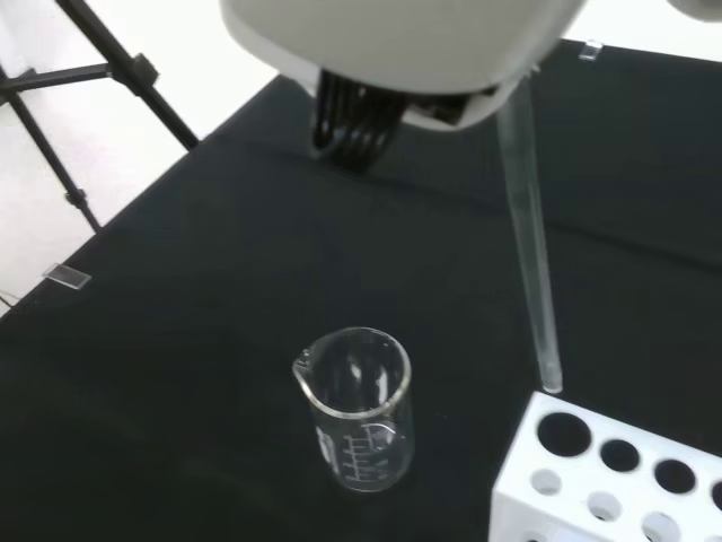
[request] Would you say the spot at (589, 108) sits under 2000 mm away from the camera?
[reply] Yes
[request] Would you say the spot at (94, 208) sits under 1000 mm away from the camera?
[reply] No
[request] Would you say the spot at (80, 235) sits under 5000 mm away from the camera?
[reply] Yes
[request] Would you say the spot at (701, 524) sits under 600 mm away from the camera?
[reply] Yes
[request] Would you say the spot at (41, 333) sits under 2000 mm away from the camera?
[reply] Yes
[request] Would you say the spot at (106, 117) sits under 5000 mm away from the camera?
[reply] Yes
